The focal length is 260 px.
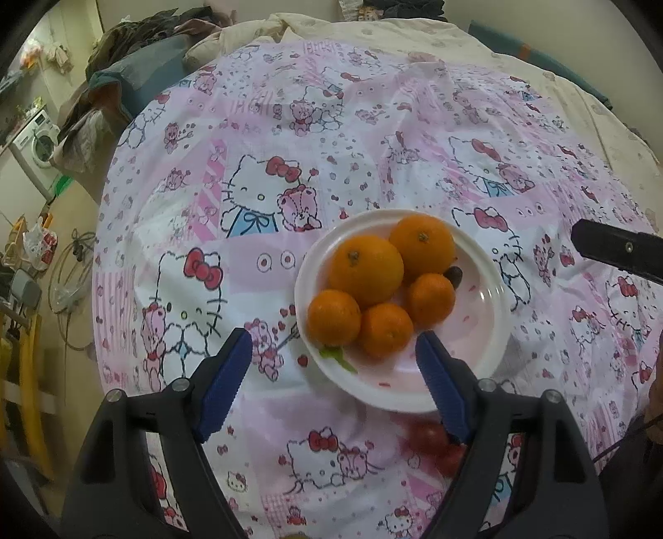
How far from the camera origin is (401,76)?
1.259ft

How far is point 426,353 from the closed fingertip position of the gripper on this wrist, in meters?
0.051

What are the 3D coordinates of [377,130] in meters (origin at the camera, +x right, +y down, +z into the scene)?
(0.064, -0.196, 0.329)

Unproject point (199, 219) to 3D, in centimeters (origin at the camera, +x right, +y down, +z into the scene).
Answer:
(-14.1, -5.0, 24.1)

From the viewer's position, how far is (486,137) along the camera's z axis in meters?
0.343

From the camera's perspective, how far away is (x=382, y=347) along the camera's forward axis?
0.591ft

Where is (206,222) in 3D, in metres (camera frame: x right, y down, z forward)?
(-0.132, -0.046, 0.242)

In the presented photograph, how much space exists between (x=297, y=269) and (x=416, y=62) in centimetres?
51.1

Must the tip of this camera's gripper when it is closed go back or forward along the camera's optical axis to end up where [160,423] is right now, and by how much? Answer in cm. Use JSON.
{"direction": "back", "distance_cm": 8.0}

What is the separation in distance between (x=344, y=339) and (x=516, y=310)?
0.183 metres

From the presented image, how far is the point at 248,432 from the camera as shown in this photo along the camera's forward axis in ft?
0.513

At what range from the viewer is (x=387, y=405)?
158mm

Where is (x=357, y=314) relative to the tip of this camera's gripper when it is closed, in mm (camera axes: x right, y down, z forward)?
(18, 1, 54)

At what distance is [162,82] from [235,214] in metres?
0.369

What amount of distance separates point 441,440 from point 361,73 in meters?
0.655

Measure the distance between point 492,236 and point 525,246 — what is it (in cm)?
4.7

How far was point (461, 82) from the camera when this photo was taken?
0.453m

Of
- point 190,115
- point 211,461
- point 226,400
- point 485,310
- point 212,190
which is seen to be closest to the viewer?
point 226,400

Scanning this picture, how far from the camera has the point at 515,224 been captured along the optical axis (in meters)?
0.255

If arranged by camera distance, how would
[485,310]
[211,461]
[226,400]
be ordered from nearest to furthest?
[226,400] < [211,461] < [485,310]

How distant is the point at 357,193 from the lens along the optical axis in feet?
0.907

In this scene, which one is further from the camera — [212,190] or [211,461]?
[212,190]

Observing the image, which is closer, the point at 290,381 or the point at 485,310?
the point at 290,381

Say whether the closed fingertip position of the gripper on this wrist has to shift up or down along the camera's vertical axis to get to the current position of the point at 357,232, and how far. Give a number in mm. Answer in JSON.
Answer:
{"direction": "up", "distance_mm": 68}

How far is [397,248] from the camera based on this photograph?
0.218 meters

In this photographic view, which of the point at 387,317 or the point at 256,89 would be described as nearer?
the point at 387,317
